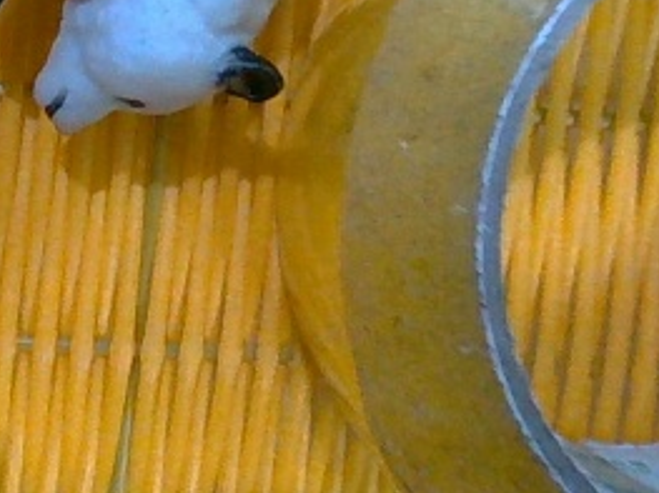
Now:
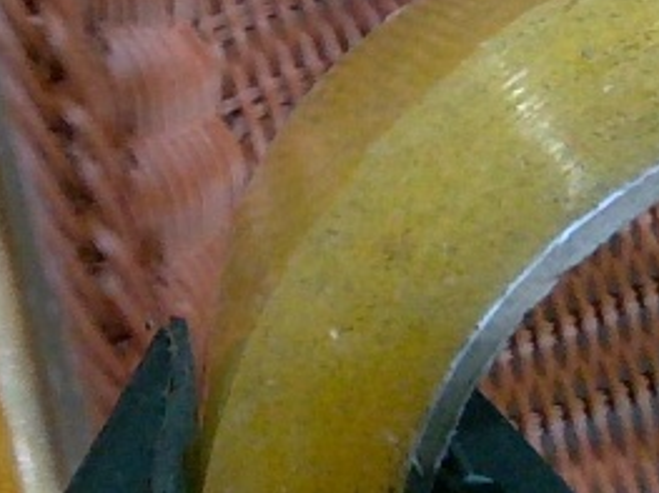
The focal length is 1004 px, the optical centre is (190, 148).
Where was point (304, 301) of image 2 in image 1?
moved
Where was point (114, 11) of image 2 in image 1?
out of view
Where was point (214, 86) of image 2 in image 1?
out of view
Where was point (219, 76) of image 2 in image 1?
out of view
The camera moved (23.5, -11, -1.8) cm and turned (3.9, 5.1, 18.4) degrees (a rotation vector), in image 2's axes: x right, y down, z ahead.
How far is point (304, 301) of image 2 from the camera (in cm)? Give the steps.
Match in image 1: it moved, so can't triangulate
Depth: about 7.2 cm
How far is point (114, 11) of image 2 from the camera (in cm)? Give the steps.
Match in image 1: out of view, so can't triangulate
Depth: about 16.8 cm
